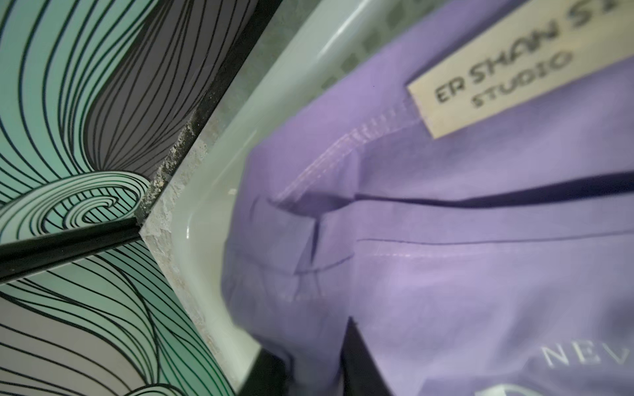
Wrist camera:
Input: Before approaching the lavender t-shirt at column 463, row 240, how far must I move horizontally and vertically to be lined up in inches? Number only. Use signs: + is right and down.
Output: [2.5, -1.2]
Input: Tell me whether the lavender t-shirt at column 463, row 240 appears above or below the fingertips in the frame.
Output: above
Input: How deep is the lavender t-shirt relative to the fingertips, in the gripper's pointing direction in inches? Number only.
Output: 0.6
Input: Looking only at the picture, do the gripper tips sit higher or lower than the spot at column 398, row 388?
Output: higher
